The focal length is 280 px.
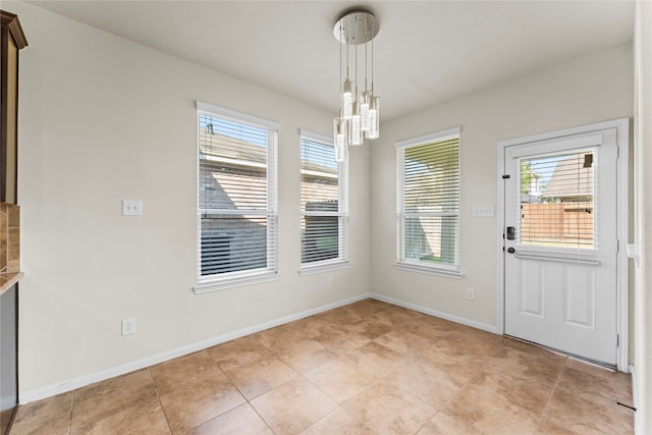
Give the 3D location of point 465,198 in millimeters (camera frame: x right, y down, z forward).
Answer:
(1612, -224, 3244)

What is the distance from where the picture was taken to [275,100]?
10.4 feet

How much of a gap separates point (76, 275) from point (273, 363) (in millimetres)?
1641

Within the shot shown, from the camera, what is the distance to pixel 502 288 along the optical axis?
2951 mm

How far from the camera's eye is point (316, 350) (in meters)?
2.60

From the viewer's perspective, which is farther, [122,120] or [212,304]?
[212,304]

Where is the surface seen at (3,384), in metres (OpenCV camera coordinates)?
(-1.84, 0.96, 1.60)

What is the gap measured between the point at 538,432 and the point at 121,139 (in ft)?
11.4

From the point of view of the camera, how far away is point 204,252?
8.95ft

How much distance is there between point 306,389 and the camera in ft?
6.63

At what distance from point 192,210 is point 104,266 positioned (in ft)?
2.55

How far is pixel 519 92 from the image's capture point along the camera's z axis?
2.82 meters

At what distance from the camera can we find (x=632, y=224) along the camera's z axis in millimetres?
2240

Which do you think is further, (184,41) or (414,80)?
(414,80)

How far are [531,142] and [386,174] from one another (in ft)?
5.66

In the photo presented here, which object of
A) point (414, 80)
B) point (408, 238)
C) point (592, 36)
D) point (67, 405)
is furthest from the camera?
point (408, 238)

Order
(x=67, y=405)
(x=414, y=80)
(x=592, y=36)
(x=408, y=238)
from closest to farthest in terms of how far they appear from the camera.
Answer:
(x=67, y=405) → (x=592, y=36) → (x=414, y=80) → (x=408, y=238)

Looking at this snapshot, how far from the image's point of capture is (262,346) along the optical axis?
8.78ft

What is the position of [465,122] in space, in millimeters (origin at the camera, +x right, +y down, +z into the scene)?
(1600, -1090, 3221)

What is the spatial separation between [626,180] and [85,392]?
4403 mm

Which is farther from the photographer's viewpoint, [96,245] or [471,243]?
[471,243]

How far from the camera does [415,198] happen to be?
3787mm

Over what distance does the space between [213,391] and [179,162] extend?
189 cm
